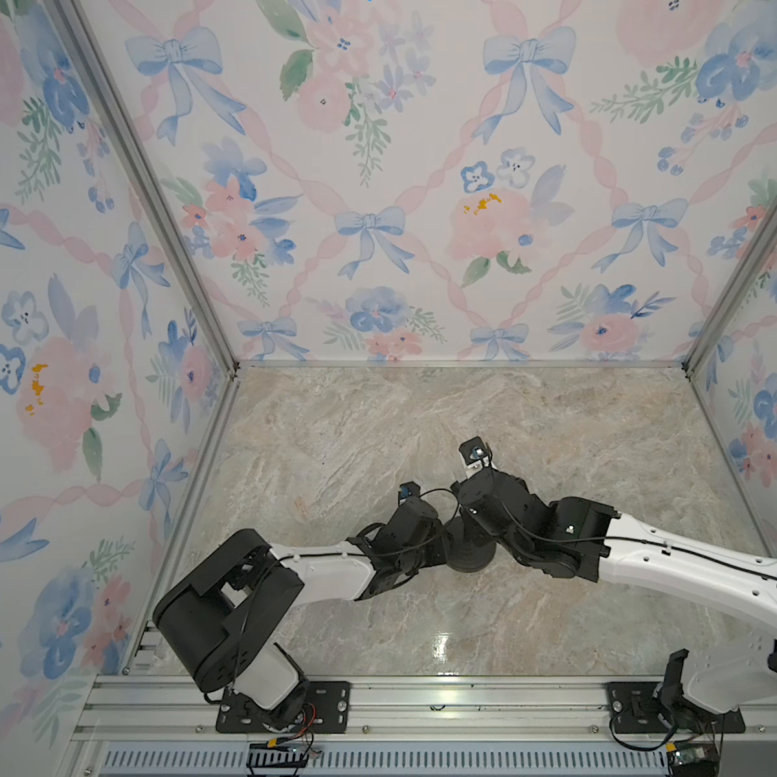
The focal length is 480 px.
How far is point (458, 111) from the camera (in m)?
0.83
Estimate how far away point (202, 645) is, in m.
0.44
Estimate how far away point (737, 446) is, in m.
1.10
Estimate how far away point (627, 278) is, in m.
1.07
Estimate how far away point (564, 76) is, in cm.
78.6
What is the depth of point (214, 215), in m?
0.96
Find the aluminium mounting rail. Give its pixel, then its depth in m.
(518, 728), 0.750 m
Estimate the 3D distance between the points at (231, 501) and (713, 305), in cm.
115.8
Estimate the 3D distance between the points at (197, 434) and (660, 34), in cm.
117.7
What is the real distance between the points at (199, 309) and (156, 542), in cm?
51.0
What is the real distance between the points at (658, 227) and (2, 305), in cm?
108.9
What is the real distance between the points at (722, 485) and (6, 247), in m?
1.26
